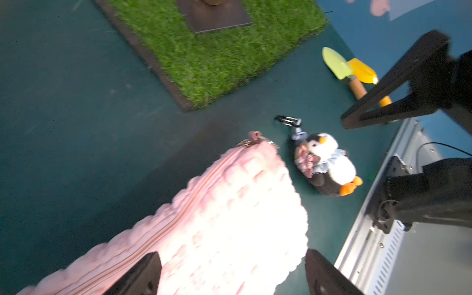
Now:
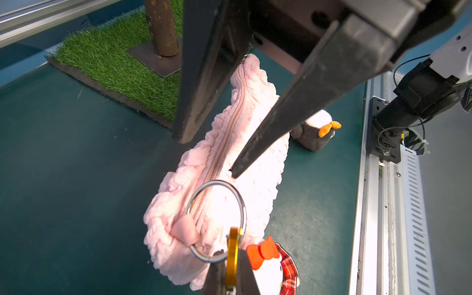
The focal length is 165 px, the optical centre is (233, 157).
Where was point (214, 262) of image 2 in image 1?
moved
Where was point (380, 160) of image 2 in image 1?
[373, 224]
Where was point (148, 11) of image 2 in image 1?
out of view
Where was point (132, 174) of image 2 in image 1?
[121, 149]
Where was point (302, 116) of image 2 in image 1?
moved
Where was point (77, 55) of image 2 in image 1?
out of view
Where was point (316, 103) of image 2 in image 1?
moved
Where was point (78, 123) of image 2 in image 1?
[66, 50]
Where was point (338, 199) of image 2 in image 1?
[322, 252]
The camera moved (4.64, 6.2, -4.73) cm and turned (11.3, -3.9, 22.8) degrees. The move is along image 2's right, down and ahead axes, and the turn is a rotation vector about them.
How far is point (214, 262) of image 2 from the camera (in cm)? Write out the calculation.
Match in image 1: it moved, so can't triangulate
Depth ≈ 8.4 cm
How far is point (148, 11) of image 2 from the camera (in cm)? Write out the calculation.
Match in image 1: out of view, so can't triangulate
Depth ≈ 33.1 cm
